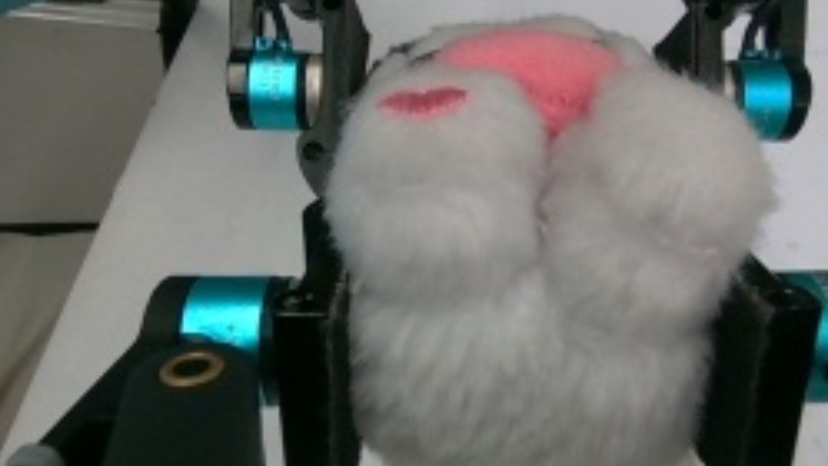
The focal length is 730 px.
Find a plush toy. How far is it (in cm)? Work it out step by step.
Pixel: (550, 191)
Edges: (328, 204), (706, 332)
Size in the image = sqrt((706 - 328)**2 + (332 - 204)**2) = 399 px
True size ~ 4.7 cm
Depth = focal length * true size / size in the image = 730 * 4.7 / 399 = 8.6 cm
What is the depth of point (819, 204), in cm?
34.2
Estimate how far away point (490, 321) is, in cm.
7.9
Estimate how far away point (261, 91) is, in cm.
15.0
